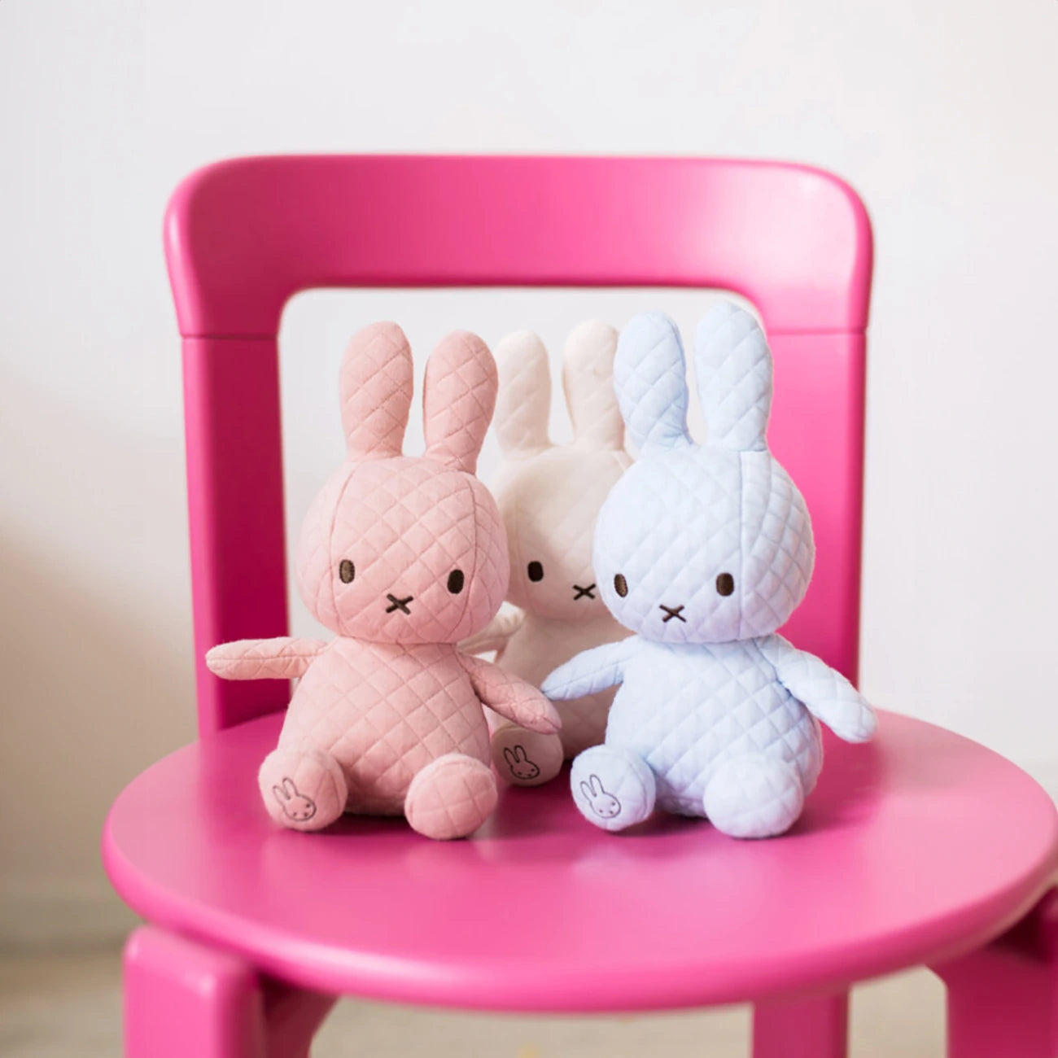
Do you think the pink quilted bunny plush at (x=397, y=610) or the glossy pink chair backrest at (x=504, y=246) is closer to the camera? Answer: the pink quilted bunny plush
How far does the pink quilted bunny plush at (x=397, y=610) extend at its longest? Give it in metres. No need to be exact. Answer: 0.21 metres
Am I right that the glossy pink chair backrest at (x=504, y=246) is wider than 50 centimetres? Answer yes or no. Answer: no
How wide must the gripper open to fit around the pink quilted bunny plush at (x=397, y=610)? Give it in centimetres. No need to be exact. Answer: 12 centimetres
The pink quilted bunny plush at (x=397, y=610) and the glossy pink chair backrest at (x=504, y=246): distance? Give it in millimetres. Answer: 283 millimetres
